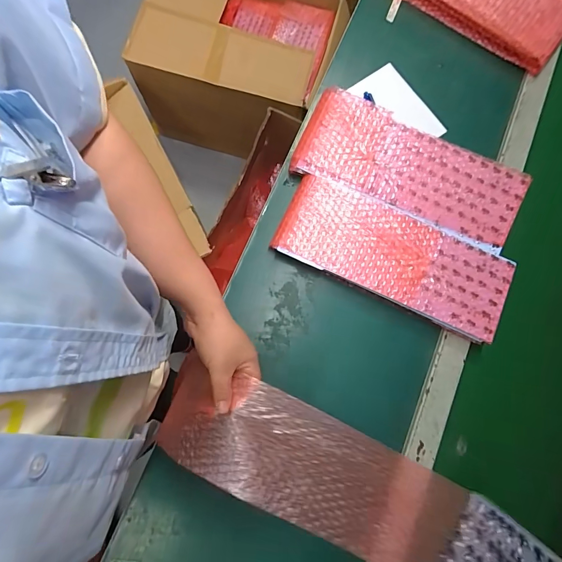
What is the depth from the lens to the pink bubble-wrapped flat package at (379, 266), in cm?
49.0
